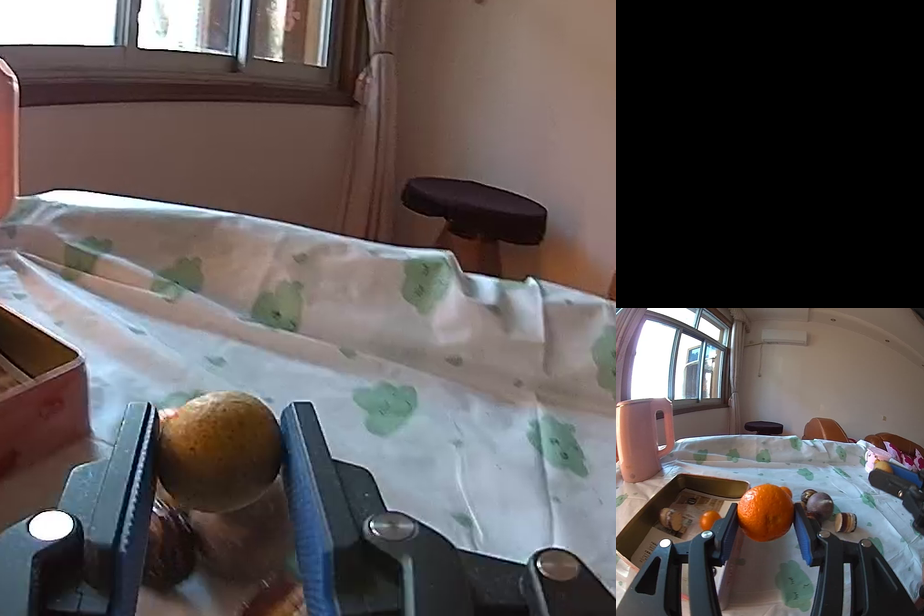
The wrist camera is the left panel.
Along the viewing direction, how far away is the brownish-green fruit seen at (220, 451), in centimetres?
Approximately 10.5 centimetres.
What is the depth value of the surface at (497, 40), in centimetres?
Its depth is about 220.3 centimetres.
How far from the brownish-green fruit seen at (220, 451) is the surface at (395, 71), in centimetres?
Approximately 255.8 centimetres.
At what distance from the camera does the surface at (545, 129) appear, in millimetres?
I'd estimate 2202 millimetres.
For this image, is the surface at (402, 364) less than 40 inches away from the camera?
Yes.
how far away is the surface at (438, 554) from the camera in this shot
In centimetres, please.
It's 7.5 centimetres away.
